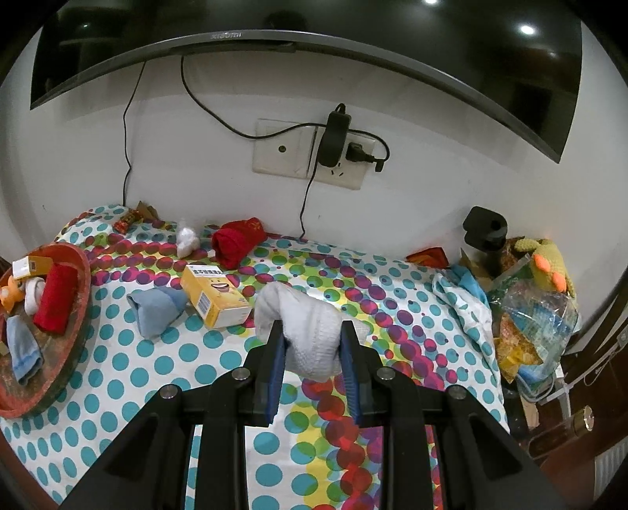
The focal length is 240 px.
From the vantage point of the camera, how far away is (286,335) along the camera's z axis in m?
0.11

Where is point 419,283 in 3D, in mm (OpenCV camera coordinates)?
(188, 31, 400)

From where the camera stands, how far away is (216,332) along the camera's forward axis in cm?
26.4

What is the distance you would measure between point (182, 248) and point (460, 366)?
44.5cm

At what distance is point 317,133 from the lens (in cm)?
30.5

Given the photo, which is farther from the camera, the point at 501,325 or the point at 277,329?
the point at 501,325

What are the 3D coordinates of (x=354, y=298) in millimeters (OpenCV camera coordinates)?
(60, 47, 348)

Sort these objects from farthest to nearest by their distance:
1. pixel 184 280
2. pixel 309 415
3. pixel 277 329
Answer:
pixel 184 280
pixel 309 415
pixel 277 329

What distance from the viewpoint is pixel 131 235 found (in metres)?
0.35

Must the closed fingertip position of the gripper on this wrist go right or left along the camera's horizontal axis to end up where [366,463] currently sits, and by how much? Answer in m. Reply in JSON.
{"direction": "right", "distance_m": 0.052}

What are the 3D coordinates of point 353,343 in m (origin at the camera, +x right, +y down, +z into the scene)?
(0.017, 0.032, 0.096)

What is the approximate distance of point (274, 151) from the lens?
32.4 cm

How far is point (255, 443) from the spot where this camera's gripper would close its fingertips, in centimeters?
15.1

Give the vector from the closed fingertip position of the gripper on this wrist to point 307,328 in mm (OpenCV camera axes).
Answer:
(-4, -8, -21)

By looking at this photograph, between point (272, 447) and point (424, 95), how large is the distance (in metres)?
0.47

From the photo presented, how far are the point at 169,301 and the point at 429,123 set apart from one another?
16.46 inches

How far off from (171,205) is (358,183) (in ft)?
1.11

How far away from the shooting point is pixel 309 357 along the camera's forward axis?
0.345 feet

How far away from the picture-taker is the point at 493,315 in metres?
0.34

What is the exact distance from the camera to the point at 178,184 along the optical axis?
36.3cm

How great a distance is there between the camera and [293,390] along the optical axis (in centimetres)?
23.1

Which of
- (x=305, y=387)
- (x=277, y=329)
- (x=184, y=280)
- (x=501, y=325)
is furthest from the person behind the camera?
(x=501, y=325)

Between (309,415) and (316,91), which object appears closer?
(309,415)

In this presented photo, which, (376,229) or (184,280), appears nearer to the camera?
(184,280)

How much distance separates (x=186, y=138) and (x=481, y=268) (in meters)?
0.61

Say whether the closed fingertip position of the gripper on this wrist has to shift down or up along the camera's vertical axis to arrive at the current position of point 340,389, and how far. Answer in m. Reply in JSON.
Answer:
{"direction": "down", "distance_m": 0.098}

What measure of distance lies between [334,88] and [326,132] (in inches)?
3.08
